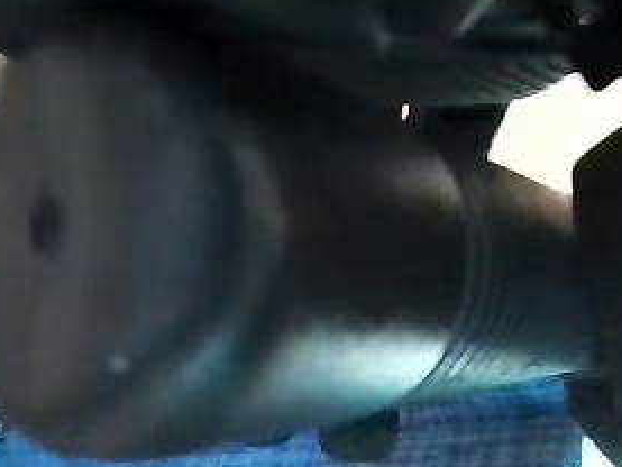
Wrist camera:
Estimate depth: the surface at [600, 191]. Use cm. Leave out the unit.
7.5

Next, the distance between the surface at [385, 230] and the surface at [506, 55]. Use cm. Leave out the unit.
3.3

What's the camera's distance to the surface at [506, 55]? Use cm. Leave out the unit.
8.2

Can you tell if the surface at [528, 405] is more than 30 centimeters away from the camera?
nope

